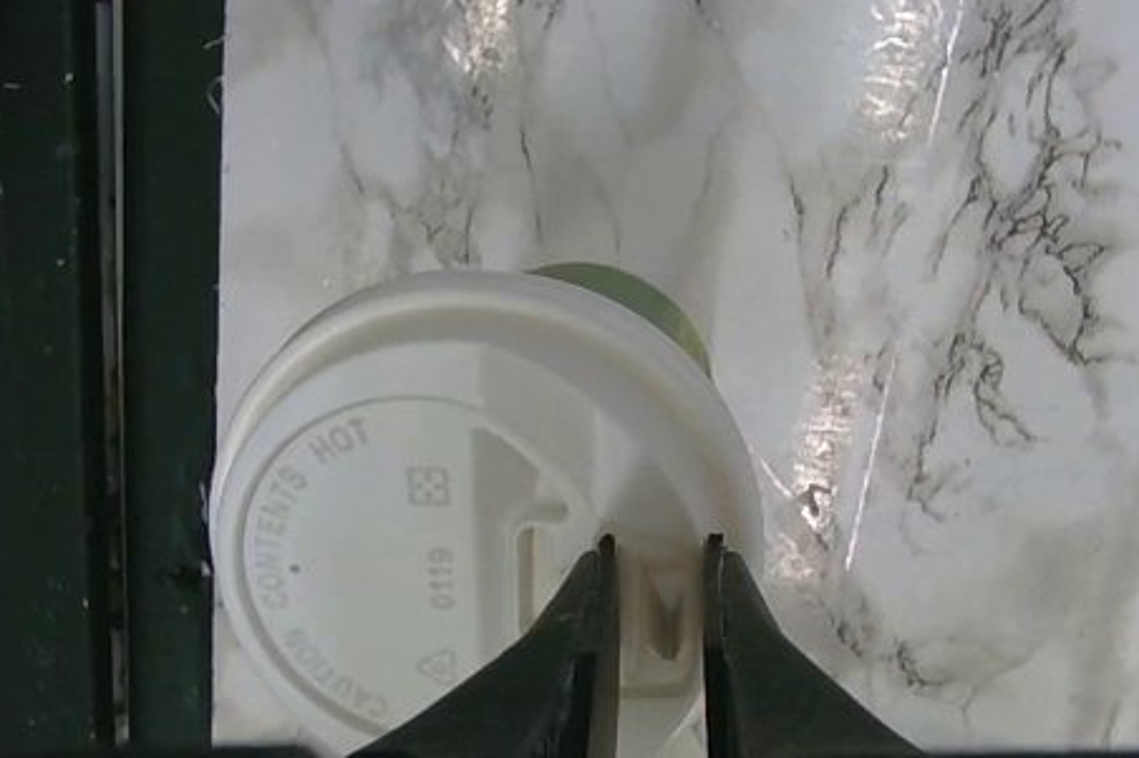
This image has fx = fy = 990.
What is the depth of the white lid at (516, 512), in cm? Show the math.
True span ≈ 8.7 cm
Edge pixels: (213, 507), (759, 517)
Span in the image = √((759 − 213)² + (517 − 507)²) = 546 px
Depth = focal length × true span / span in the image = 990 × 8.7 / 546 = 15.8 cm
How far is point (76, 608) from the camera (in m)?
0.294
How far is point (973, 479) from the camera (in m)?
0.266
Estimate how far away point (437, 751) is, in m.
0.076
